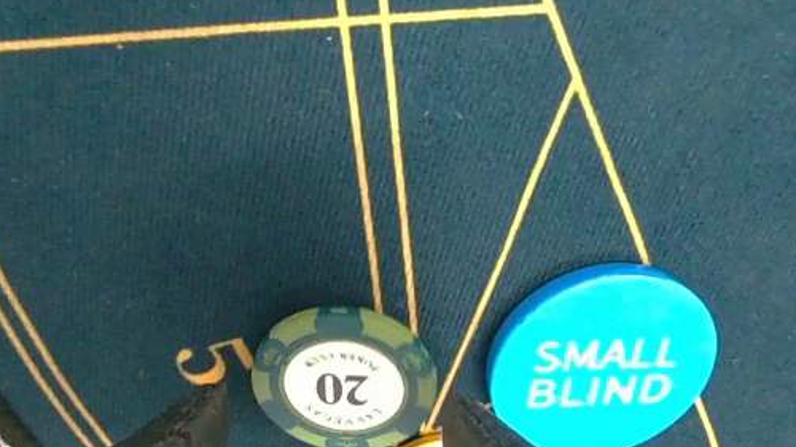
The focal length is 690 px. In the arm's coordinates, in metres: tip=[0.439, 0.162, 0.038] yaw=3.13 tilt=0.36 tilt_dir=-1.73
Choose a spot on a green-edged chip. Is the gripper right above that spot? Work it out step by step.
Green-edged chip: at (343, 369)
Going straight down, the gripper lands at: (331, 399)
Offset right in the image ≈ 0.003 m
Offset up in the image ≈ 0.008 m
Image right, in the arm's axes = (cos(yaw), sin(yaw)) = (cos(3.13), sin(3.13)) = (-1.000, 0.012)
Image up, in the arm's axes = (-sin(yaw), cos(yaw)) = (-0.012, -1.000)
Move = offset right × image right + offset up × image up = 0.003 × (-1.000, 0.012) + 0.008 × (-0.012, -1.000) = (-0.003, -0.008) m
Goal = tip + move = (0.439, 0.162) + (-0.003, -0.008) = (0.436, 0.154) m
Distance to move = √((-0.003)² + (-0.008)²) = 0.009 m
Lined up (within 0.02 m)? 0.009 < 0.02, so yes
